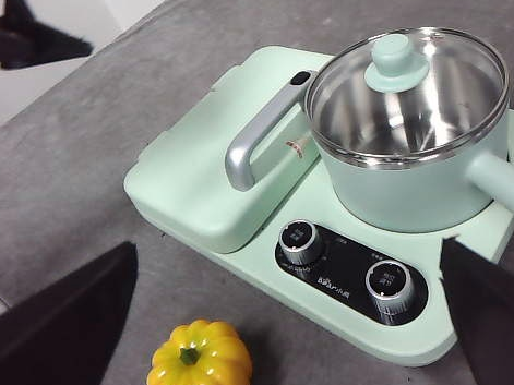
Q1. Laying a cloth over one half of the frame, left or right, which half leaves the black control strip at 336,275 uncovered?
A1. Left

Q2. If the photo is revealed on screen with a downward wipe, which of the black control strip at 336,275 or the yellow pumpkin at 203,363 shows up first?
A2. The black control strip

Q3. Which way must the camera pan, left or right, for the steel pot at 406,109 to arrive at the middle of the frame?
A3. Right

